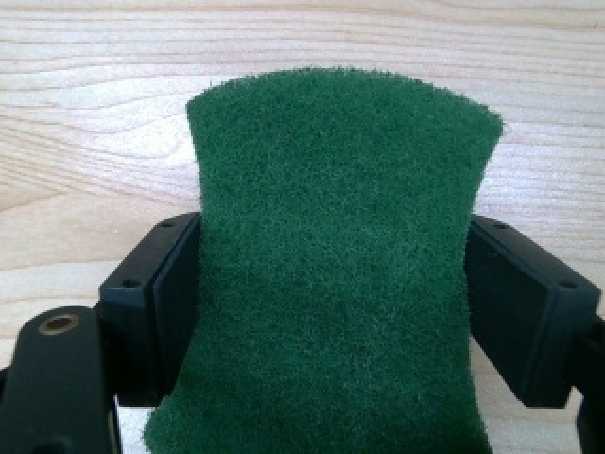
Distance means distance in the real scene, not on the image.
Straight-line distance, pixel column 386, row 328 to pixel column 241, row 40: 11 cm.
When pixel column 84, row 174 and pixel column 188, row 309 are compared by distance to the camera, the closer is pixel column 188, row 309.
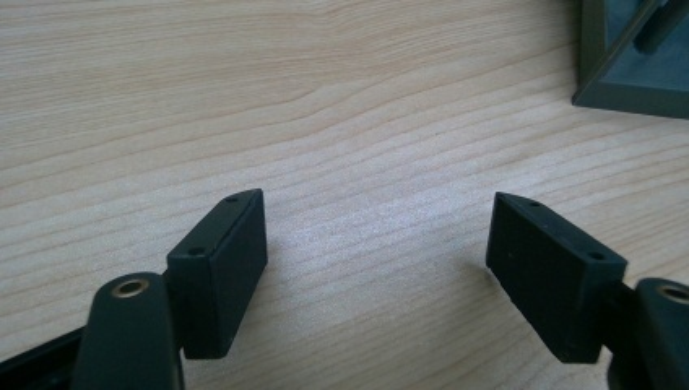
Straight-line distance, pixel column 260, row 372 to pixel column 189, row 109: 10 cm.
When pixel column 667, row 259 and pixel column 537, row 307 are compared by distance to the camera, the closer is pixel column 537, row 307.
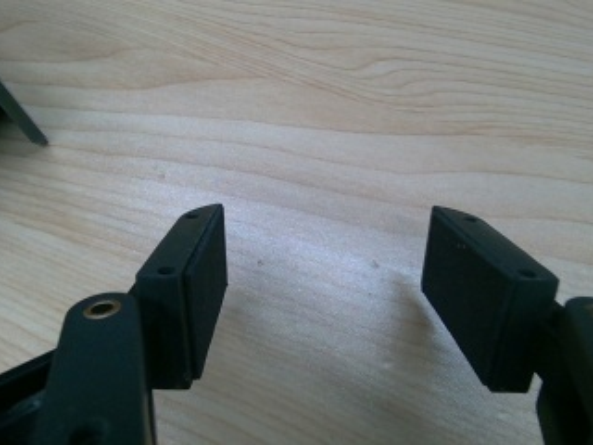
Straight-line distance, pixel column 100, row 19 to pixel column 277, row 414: 17 cm.
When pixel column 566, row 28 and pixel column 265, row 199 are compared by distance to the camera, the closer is pixel column 265, row 199.
